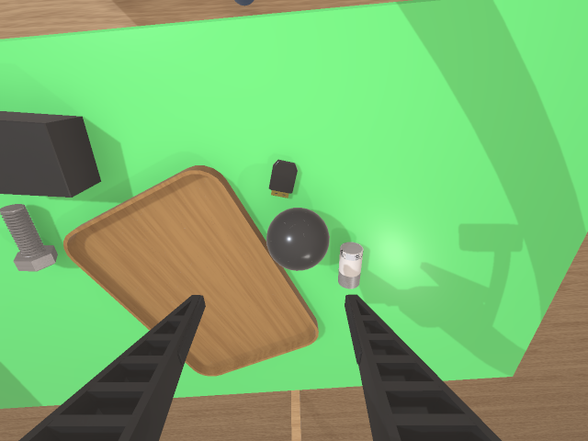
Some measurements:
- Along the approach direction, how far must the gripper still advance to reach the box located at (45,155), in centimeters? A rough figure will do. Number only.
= 12
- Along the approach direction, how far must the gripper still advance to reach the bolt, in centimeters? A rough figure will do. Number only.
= 14
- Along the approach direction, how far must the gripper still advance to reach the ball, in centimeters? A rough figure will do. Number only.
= 10
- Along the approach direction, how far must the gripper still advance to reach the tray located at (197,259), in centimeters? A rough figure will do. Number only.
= 16
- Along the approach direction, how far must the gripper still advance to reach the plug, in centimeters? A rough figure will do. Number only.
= 16
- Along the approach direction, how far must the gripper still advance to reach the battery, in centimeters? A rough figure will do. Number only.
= 14
